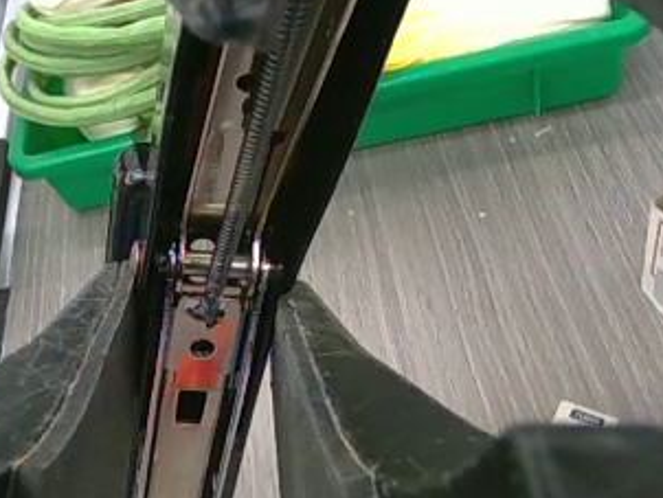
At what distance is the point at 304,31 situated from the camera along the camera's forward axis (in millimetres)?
98

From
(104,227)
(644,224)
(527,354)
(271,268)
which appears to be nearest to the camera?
(271,268)

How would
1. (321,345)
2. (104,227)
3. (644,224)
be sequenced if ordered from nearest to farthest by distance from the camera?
1. (321,345)
2. (644,224)
3. (104,227)

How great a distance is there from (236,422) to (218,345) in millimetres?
20

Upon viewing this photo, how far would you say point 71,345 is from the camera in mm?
103

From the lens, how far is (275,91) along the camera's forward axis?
0.342 ft

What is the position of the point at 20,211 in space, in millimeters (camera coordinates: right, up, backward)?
(-208, 25, -556)

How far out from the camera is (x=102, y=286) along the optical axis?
13.1 cm

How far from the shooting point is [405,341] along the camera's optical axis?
1.461 ft

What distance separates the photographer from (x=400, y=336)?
44.8 cm

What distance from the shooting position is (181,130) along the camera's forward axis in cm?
11.0

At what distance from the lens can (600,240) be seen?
458 millimetres

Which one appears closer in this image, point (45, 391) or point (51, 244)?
point (45, 391)

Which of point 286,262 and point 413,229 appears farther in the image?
point 413,229

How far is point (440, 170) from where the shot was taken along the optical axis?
19.89 inches

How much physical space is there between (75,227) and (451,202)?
0.769 feet

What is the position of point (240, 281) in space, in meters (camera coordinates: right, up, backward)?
(-0.014, -0.005, -0.131)

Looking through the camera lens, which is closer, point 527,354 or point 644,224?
point 527,354

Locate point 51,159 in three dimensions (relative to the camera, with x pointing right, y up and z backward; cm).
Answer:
(-16.5, 5.3, -48.9)

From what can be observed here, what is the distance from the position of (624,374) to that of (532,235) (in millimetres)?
87

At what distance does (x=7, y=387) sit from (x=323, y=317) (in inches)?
1.82

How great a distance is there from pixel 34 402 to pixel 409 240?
40.2cm

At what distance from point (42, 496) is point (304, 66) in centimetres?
6.0
